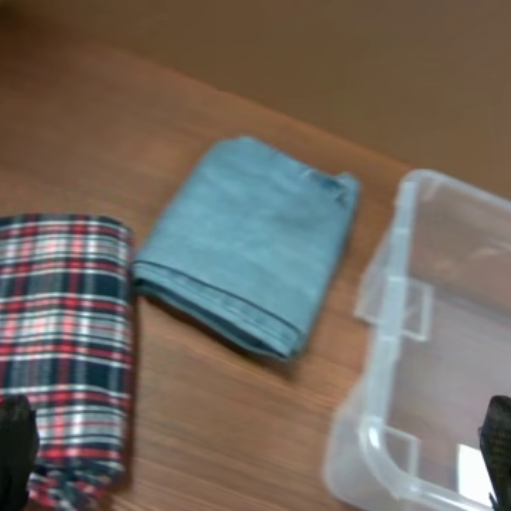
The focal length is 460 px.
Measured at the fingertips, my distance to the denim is 0.328 m.
